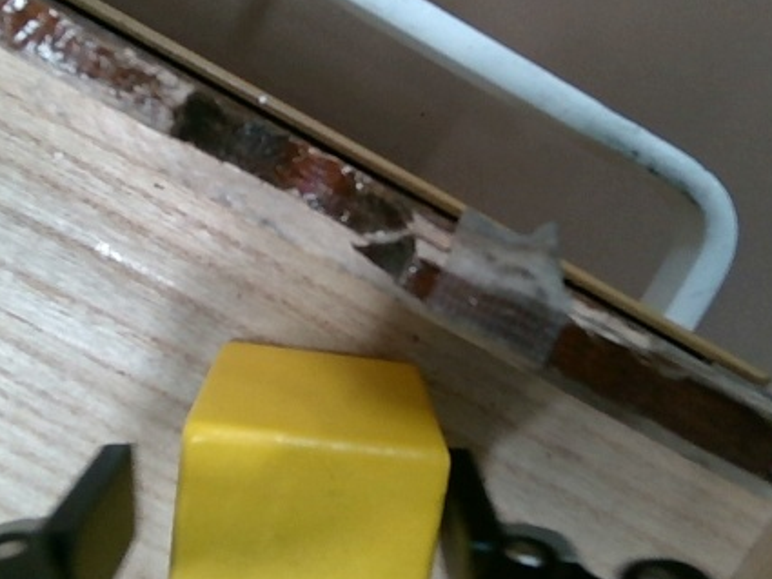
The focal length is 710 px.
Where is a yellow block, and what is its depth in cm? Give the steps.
Location: (315, 467)
Endpoints: (177, 495), (437, 524)
Size in pixels = sqrt((437 - 177)^2 + (524 - 495)^2) = 262 px
Actual size ≈ 4.9 cm
Depth = focal length * actual size / size in pixels = 710 * 4.9 / 262 = 13.3 cm
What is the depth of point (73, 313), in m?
0.175
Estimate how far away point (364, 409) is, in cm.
14.6
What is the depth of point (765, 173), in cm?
27.8
